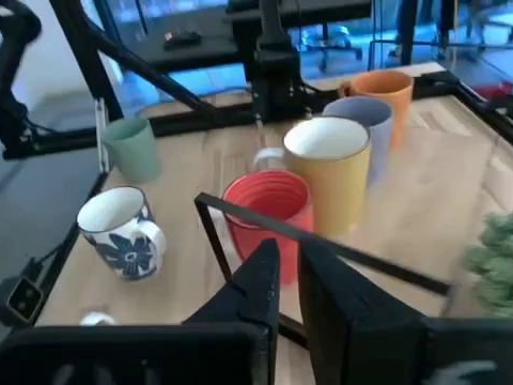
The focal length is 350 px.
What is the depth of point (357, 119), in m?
0.482
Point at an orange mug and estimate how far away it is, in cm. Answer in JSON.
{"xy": [386, 85], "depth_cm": 53.0}
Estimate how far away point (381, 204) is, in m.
0.447
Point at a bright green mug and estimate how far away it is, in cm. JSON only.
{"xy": [127, 135], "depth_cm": 64.0}
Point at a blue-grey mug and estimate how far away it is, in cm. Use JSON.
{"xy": [368, 110], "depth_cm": 46.8}
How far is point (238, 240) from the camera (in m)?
0.313
